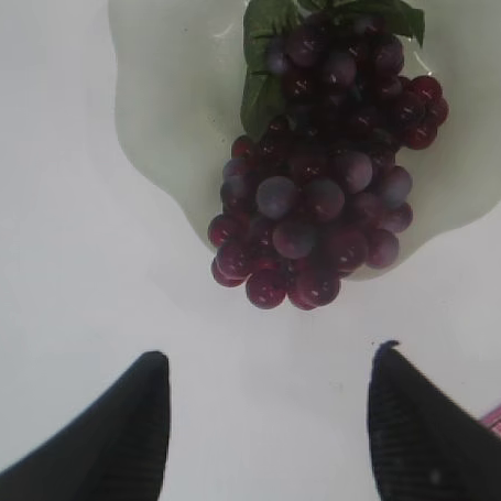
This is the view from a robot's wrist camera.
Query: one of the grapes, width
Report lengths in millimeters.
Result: 16 mm
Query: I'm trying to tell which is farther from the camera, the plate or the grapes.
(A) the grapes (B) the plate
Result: (B)
